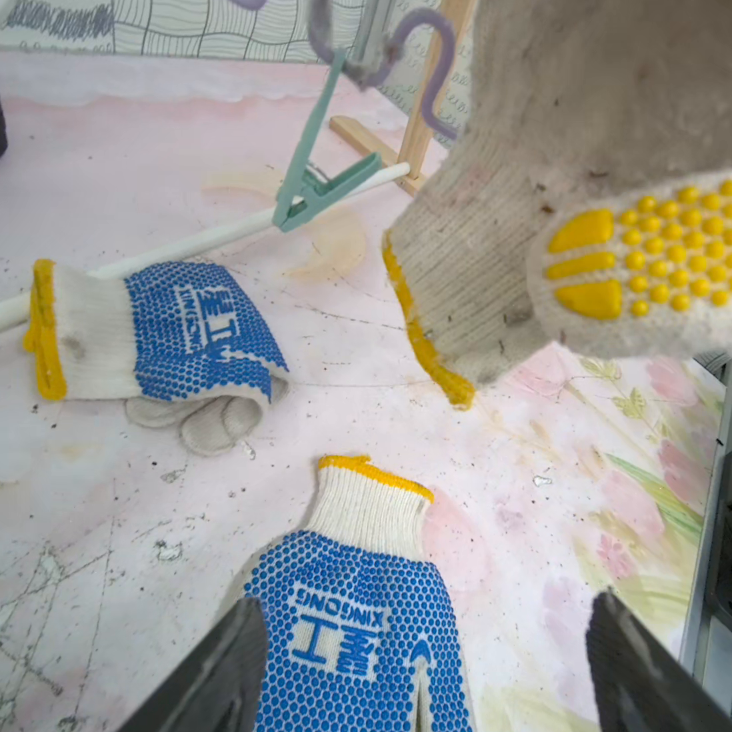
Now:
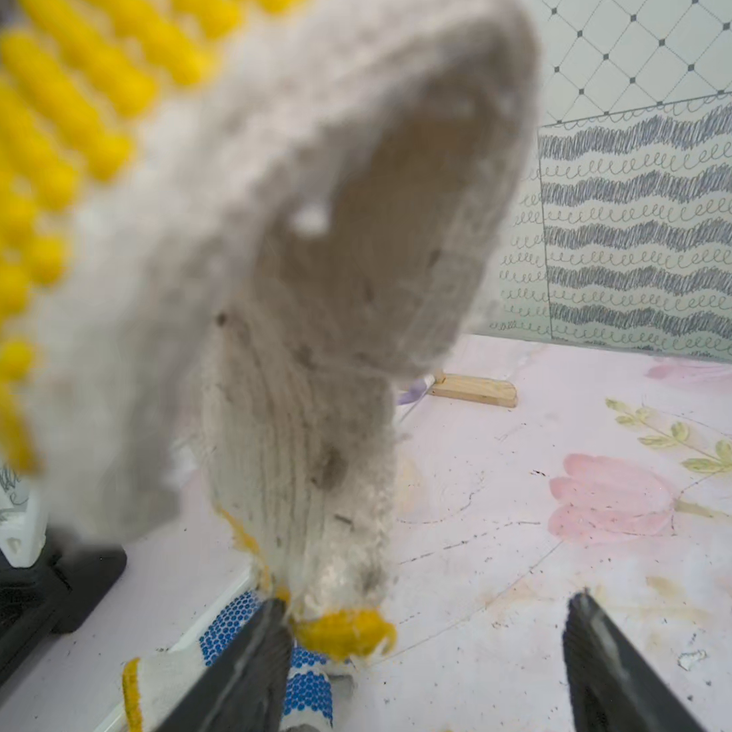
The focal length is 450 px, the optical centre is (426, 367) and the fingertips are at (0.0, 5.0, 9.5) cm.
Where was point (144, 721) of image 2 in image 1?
[58, 326]
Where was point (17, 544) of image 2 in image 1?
out of view
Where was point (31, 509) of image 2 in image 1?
out of view
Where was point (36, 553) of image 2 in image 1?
out of view
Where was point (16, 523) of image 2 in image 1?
out of view
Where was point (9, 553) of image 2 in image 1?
out of view
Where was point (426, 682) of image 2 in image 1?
[346, 416]
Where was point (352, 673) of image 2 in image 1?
[287, 382]
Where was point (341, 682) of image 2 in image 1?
[278, 384]
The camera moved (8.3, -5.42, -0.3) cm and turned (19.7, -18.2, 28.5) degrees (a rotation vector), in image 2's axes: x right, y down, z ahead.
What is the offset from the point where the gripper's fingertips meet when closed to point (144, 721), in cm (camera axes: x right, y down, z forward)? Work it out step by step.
Match in image 1: (58, 326)
Lens distortion: small
Corrected for the turn = (58, 326) rotated by (-19.7, 18.2, -28.5) degrees = (286, 606)
Parallax in x = 286 - 144 = 142 px
Pixels from centre = 286 - 426 = -140 px
Depth = (focal length * move right - pixels from centre * move ahead) / parallax = (450 * 8.3 - (-140) * (-0.3)) / 142 = (3735 - 42) / 142 = 3693 / 142 = 26.0 cm
Right of the camera ~ -16.3 cm
Down from the camera ~ 19.2 cm
Offset = (right, down, depth) - fingertips = (-16.3, 19.2, 26.0) - (0.0, 5.0, 9.5) = (-16.3, 14.2, 16.5) cm
Between the fingers? no
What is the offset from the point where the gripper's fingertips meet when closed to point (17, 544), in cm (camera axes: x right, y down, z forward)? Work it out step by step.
Match in image 1: out of view, so can't triangulate
Estimated depth ~ 24.0 cm
Right of the camera ~ -21.9 cm
Down from the camera ~ 8.9 cm
Offset = (right, down, depth) - fingertips = (-21.9, 8.9, 24.0) - (0.0, 5.0, 9.5) = (-21.9, 3.9, 14.5) cm
Between the fingers? no
